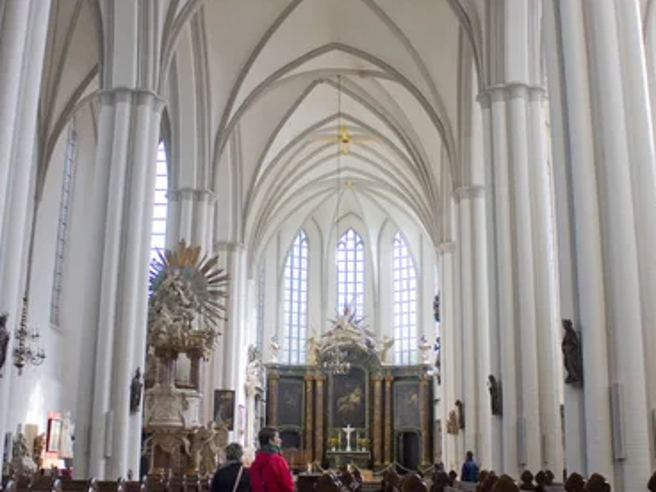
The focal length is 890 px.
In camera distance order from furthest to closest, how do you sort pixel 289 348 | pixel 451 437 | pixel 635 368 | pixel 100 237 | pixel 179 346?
pixel 289 348
pixel 451 437
pixel 179 346
pixel 100 237
pixel 635 368

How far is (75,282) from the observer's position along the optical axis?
2285cm

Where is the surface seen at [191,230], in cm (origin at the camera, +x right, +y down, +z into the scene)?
(-329, -37, 2156)

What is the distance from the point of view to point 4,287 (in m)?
9.25

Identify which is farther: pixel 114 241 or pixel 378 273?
pixel 378 273

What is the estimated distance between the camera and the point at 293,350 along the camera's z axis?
38.6 meters

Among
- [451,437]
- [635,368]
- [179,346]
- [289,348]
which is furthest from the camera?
[289,348]

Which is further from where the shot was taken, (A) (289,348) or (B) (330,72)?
(A) (289,348)

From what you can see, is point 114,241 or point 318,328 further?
point 318,328

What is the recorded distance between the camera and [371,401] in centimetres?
3667

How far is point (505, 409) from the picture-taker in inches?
512

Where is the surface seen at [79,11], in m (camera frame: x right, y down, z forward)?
(-5.35, -5.04, 19.08)

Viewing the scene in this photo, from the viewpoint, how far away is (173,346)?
729 inches

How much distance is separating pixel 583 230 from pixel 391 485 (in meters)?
4.74

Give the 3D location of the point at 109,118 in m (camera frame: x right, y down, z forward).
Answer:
(-3.66, -2.14, 14.92)

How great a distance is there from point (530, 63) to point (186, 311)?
28.7 ft

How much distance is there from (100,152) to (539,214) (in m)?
7.13

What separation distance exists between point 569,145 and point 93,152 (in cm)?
1649

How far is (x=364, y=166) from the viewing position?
113 ft

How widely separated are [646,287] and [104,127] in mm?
9585

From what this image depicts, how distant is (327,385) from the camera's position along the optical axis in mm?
37102

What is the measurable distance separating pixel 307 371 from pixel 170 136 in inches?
705

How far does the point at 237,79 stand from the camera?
21.9 m
